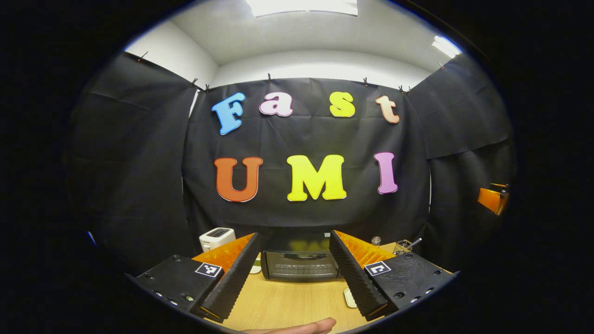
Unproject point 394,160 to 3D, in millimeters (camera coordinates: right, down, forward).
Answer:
(631, -67, 790)

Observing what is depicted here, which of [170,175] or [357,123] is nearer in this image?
[170,175]

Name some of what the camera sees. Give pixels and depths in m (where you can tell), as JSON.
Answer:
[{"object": "wire basket", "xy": [405, 246]}, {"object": "dark electric oven", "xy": [300, 265], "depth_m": 0.430}, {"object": "clear bottle", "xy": [376, 240]}, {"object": "light wooden table", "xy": [288, 301]}, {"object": "white toaster", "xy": [217, 239], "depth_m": 0.545}]

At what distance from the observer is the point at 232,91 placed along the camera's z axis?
0.910 meters

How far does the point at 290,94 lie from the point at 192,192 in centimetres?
102.0

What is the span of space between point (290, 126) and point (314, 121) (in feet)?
0.542

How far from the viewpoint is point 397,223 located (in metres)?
0.749

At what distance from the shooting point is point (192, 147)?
2.624 ft

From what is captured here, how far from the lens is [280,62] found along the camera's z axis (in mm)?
1032

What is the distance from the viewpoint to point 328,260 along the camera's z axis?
419mm

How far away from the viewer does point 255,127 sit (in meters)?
0.905

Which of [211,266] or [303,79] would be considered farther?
[303,79]

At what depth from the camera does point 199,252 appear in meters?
0.752

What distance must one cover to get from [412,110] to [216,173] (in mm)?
1507

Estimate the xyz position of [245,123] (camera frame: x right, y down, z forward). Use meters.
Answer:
(-0.326, -0.349, 0.901)

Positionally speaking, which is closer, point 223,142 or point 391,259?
point 391,259

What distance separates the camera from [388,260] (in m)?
0.063

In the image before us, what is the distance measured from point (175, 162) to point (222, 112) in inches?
19.86
